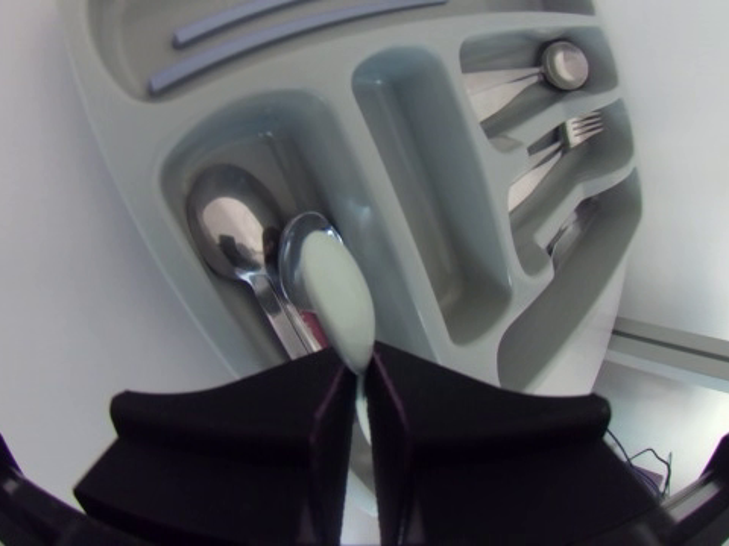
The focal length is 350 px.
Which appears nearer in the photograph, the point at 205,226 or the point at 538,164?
the point at 205,226

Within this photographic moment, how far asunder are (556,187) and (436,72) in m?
0.163

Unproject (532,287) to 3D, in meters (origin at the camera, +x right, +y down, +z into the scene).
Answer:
(0.084, 0.008, 0.159)

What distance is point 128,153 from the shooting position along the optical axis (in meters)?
0.074

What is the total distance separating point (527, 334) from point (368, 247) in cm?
14.4

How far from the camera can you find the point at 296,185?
0.419 feet

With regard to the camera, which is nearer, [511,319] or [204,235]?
[204,235]

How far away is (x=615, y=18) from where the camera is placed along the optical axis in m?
0.303

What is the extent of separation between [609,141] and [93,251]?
1.211ft

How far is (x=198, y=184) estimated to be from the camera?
0.113 metres

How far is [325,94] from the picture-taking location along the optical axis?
0.311 ft

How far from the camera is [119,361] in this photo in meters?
0.106

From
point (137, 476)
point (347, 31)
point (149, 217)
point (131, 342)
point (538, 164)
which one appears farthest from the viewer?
point (538, 164)

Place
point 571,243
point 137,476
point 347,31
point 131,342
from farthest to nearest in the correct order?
point 571,243 → point 347,31 → point 131,342 → point 137,476

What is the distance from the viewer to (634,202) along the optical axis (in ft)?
0.839

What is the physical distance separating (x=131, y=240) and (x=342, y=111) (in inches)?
3.43

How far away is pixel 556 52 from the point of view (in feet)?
0.668

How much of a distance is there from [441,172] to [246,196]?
8.0 centimetres

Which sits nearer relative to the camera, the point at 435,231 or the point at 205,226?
the point at 205,226

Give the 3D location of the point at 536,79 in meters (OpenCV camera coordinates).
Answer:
(0.133, -0.147, 0.210)

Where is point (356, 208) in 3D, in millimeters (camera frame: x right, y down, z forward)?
(-3, -22, 116)

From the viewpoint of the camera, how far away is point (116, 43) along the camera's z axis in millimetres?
83

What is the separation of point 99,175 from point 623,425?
3.738 ft
